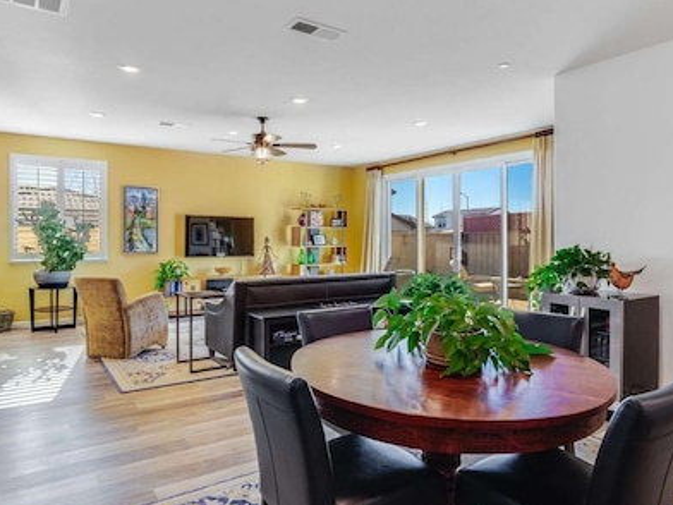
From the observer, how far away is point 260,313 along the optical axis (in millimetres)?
4391

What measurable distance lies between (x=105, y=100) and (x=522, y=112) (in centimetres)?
435

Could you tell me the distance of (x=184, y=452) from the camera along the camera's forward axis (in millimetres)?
2937

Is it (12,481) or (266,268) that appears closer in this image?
(12,481)

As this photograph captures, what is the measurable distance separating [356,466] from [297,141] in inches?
229

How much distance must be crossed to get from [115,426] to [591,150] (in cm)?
405

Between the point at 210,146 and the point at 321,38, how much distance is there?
14.6ft

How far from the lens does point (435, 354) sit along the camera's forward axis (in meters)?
1.90

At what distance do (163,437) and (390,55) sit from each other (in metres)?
3.07

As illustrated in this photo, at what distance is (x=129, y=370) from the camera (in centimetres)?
463

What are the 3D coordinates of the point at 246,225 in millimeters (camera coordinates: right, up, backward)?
(-1510, 463, -8349)

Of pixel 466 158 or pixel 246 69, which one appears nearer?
pixel 246 69

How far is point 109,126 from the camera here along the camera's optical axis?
606 centimetres

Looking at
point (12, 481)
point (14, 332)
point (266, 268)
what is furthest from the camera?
point (266, 268)

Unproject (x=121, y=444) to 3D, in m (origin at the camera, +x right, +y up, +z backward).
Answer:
(-1.30, -1.15, -3.06)

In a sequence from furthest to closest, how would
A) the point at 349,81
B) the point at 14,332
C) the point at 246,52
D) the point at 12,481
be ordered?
the point at 14,332, the point at 349,81, the point at 246,52, the point at 12,481

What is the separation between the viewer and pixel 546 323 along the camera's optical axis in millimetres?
2488

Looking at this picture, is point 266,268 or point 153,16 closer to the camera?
point 153,16

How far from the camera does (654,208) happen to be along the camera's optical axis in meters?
3.51

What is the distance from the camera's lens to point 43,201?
684 cm

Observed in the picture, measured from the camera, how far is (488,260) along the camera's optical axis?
719 centimetres

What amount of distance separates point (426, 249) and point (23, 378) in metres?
5.84

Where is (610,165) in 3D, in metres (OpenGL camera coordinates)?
(2.14, 0.68, -3.77)
